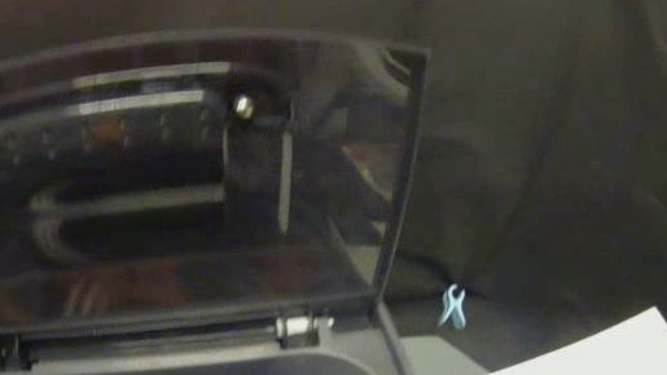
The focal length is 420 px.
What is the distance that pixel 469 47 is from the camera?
776 mm

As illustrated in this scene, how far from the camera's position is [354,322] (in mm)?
327

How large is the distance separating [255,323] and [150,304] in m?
0.083

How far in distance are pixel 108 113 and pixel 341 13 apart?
24.04 inches

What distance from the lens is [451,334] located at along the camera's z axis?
3.941 feet

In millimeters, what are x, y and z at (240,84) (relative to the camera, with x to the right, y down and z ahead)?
(-44, -61, 208)

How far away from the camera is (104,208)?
215 millimetres

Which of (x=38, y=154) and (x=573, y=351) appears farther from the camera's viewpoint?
(x=573, y=351)

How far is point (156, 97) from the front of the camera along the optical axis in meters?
0.194

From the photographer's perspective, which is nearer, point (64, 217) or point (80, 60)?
point (80, 60)

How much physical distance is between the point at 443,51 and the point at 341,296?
65.0 cm

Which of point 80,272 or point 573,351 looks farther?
point 573,351

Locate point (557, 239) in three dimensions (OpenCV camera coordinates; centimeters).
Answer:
(55.9, 10.5, 93.8)

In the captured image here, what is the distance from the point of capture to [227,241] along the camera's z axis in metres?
0.258

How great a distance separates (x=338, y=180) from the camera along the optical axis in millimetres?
263

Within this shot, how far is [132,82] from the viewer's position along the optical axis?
0.186m

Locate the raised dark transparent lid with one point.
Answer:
(128,188)

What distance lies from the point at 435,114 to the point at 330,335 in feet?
2.156
